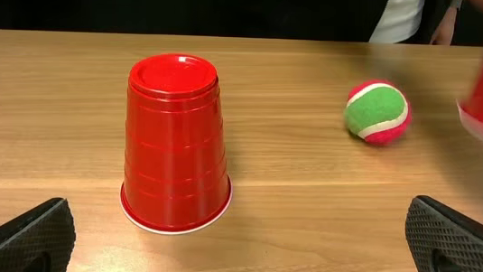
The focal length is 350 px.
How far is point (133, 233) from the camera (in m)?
0.26
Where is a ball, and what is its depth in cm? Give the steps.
Position in the image: (377, 112)
Edge pixels: (344, 112), (410, 112)
Apparent span = 410 - 344 = 66 px
True span ≈ 6.4 cm
Depth = focal length × true span / apparent span = 350 × 6.4 / 66 = 33.9 cm
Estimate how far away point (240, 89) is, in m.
0.46
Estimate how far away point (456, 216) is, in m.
0.07
